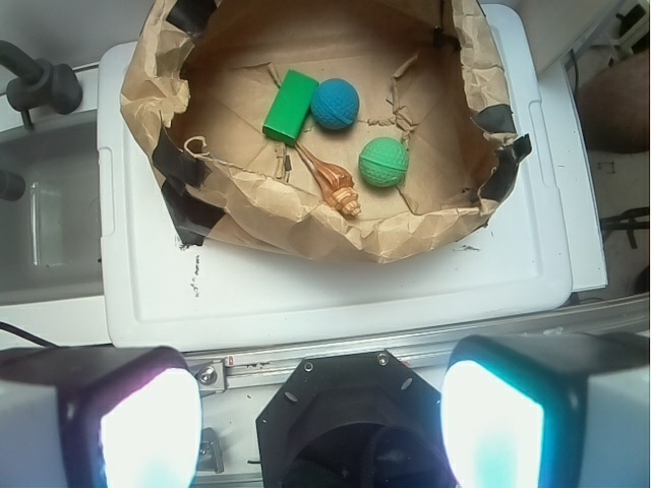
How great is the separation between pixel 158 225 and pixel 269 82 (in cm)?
16.2

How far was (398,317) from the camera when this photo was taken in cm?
27.9

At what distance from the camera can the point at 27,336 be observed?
29.2 centimetres

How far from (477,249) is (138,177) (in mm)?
303

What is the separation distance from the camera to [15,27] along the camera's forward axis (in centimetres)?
26.8

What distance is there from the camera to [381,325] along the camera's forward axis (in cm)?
27.8

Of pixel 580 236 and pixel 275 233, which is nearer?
pixel 275 233

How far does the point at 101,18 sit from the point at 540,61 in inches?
16.06

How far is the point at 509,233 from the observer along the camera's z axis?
286mm

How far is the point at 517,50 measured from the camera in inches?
11.76

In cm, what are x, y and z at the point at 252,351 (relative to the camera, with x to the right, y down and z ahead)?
(-4.7, 8.6, 28.0)

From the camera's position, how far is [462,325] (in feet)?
0.920

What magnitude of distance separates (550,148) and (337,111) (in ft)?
0.666

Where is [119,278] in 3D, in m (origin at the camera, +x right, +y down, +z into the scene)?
(-0.165, 0.025, 0.287)

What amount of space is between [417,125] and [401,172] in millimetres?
63

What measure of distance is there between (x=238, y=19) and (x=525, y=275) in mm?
329

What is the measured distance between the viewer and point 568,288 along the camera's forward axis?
280mm

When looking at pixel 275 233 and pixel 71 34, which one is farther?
pixel 71 34

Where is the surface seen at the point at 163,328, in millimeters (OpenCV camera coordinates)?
(-124, 68, 281)

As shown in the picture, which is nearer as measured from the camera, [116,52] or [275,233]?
[275,233]

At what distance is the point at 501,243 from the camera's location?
0.285 m
